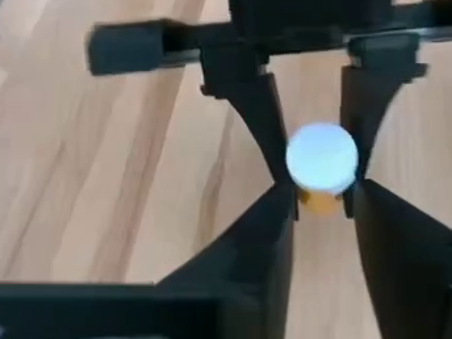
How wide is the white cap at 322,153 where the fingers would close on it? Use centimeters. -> 2.6 cm
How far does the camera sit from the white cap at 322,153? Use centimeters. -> 15.9 cm
